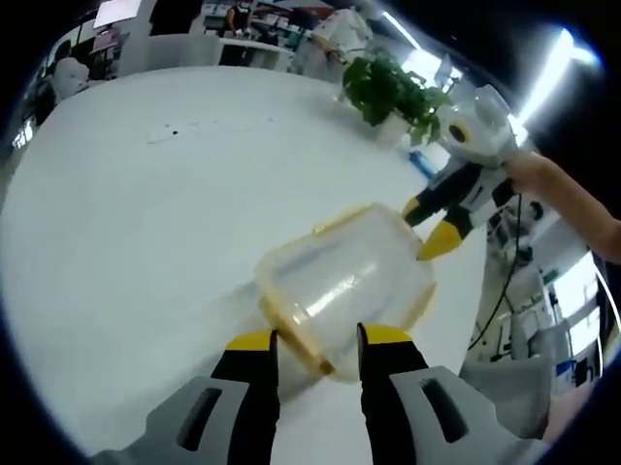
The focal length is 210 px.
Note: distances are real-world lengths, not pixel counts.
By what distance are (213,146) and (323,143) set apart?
232mm

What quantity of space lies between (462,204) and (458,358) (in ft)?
0.830

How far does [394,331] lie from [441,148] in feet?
5.778

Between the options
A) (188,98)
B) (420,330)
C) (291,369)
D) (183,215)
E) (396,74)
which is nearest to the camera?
(291,369)

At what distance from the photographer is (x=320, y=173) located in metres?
0.339

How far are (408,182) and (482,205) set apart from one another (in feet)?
1.224

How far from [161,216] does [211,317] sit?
0.122 metres

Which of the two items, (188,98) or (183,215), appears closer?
(183,215)

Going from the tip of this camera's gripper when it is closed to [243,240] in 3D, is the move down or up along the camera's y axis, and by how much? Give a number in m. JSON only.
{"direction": "up", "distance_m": 0.042}

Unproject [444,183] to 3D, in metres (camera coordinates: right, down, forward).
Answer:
(0.158, -0.060, 0.213)

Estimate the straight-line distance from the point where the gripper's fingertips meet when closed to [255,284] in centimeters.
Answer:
8.3

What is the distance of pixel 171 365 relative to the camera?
108mm

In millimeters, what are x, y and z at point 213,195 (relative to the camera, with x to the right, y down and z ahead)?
(-123, -45, 224)

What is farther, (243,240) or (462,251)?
(462,251)

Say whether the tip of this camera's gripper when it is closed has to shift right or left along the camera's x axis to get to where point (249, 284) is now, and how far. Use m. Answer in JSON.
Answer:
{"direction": "left", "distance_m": 0.060}

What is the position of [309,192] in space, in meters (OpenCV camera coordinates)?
(-0.011, -0.059, 0.298)

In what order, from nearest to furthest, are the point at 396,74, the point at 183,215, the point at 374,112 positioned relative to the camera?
1. the point at 183,215
2. the point at 396,74
3. the point at 374,112

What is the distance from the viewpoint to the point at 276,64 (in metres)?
2.095

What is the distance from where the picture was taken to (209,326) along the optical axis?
0.145m

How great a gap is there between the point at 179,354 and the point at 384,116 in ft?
2.184

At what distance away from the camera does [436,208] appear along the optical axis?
22.8 centimetres

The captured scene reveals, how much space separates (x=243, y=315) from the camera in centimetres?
16.5

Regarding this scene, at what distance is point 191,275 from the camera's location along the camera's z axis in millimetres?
162

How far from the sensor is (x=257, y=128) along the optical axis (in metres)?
0.352

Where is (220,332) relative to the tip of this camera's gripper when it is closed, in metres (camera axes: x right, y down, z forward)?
(-0.078, 0.035, 0.022)

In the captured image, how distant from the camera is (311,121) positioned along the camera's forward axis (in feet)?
1.552

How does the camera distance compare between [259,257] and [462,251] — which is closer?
[259,257]
